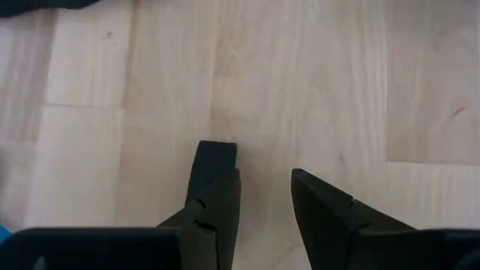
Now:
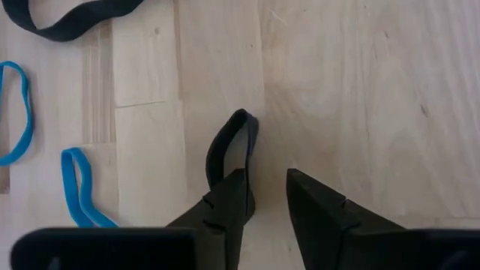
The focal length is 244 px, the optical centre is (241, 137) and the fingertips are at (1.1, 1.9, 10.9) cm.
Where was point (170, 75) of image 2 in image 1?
[116, 82]
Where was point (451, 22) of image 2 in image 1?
[367, 90]
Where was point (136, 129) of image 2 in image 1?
[65, 131]
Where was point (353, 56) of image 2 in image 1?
[292, 100]
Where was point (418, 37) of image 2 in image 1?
[343, 96]
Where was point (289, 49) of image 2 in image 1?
[238, 82]
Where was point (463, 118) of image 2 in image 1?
[368, 167]
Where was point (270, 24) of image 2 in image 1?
[225, 56]
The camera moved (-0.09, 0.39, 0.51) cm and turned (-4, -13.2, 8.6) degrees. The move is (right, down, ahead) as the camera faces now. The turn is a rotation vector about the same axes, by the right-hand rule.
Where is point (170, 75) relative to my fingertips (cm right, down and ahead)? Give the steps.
In image 1: (116, 82)
Lens distortion: small
With the camera's turn undone = (116, 82) rotated by (4, 13.2, -8.6) degrees = (172, 83)
Parallax in y = 83 - 75 = 8 px, too small to triangulate
Depth by eye: about 14.2 cm
Right of the camera = (x - centre x) * depth / focal length = (170 - 241) * 14.2 / 244 = -4.1 cm
Down from the camera = (y - centre y) * depth / focal length = (75 - 137) * 14.2 / 244 = -3.6 cm
Offset = (right, down, depth) - fingertips = (-4.1, -3.6, 14.2) - (1.1, 1.9, 10.9) = (-5.2, -5.5, 3.3) cm
Between the fingers? no
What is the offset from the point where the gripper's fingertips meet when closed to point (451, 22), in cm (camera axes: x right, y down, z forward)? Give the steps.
In image 1: (367, 90)
Lens distortion: small, but the point shifts too little to triangulate reliably
Depth by eye: about 10.4 cm
Right of the camera: about 9.1 cm
Down from the camera: about -5.0 cm
Offset = (right, down, depth) - fingertips = (9.1, -5.0, 10.4) - (1.1, 1.9, 10.9) = (8.0, -6.9, -0.5) cm
Between the fingers? no
